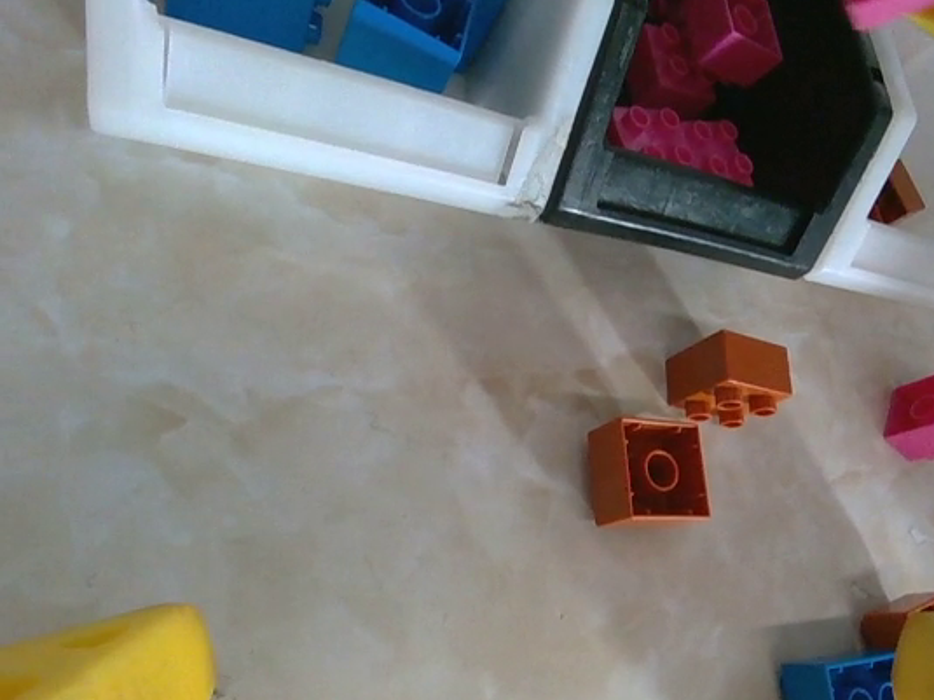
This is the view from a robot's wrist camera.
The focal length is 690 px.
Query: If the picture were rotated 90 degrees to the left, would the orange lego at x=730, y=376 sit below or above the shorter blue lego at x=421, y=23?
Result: Above.
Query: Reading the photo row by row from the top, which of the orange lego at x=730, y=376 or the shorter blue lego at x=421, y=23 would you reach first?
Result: The shorter blue lego.
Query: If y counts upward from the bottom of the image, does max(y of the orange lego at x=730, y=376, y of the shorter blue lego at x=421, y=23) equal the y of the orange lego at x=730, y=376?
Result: No.
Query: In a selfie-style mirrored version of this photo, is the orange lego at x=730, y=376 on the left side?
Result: Yes.
